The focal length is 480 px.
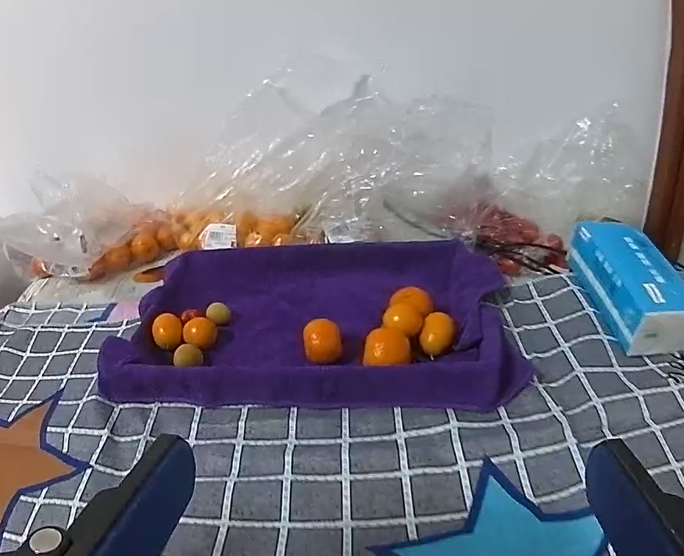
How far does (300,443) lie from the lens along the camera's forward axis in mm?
358

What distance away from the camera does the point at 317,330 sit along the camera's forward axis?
41.3cm

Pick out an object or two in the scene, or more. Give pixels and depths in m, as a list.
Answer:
- single orange (323, 340): 0.409 m

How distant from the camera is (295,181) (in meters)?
0.600

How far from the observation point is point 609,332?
0.410m

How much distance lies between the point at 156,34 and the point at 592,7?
593 mm

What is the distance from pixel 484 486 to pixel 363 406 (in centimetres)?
11.9

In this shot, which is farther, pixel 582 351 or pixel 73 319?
pixel 73 319

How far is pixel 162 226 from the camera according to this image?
655mm

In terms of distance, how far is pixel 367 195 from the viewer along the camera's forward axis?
543 millimetres

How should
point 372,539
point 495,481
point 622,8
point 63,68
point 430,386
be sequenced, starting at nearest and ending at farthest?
point 372,539 → point 495,481 → point 430,386 → point 622,8 → point 63,68

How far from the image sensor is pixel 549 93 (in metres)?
0.588

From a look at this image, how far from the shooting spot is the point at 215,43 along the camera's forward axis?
0.577 m

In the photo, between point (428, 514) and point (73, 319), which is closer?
point (428, 514)

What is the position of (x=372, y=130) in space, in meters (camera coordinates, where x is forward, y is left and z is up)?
(0.518, -0.032, 0.163)

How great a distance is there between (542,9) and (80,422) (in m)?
0.712

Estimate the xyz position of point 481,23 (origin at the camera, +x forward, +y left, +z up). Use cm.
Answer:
(54.8, -17.4, 33.7)

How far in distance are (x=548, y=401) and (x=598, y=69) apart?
1.588ft
